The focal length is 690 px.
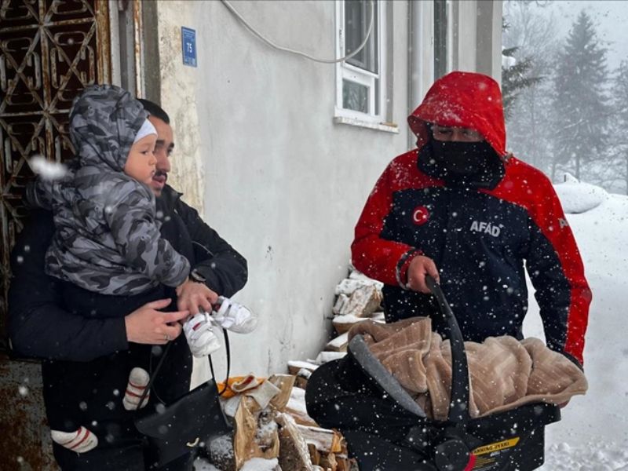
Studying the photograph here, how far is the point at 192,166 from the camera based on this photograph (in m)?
4.03

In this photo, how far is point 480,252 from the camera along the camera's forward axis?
7.59 feet

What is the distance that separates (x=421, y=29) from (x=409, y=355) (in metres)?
7.52

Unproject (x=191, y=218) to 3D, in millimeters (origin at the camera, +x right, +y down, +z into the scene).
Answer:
(-457, -63, 2568)

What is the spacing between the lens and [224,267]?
7.77ft

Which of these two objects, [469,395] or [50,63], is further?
[50,63]

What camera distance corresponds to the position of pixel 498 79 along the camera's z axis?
12.7 m

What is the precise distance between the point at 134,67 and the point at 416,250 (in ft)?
6.48

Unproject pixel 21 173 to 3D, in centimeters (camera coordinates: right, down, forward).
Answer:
(-154, -32, 363)

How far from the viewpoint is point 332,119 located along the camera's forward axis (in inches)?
249

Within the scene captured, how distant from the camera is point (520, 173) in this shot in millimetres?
2371

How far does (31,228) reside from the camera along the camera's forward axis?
2.09 meters

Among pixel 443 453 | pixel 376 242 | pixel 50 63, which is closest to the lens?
pixel 443 453

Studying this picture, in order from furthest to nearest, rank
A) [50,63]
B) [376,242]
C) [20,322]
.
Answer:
[50,63] > [376,242] > [20,322]

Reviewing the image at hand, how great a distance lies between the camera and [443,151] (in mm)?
2361

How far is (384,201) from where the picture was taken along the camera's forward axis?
2484mm

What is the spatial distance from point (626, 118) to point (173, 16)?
4475 cm

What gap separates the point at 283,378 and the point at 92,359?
6.24 feet

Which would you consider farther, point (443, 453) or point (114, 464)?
point (114, 464)

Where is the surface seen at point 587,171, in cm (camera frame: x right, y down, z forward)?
(1751, -410, 4419)

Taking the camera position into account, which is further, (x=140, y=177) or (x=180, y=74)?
(x=180, y=74)

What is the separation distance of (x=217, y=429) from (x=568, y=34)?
5480cm

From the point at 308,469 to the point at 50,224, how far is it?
82.6 inches
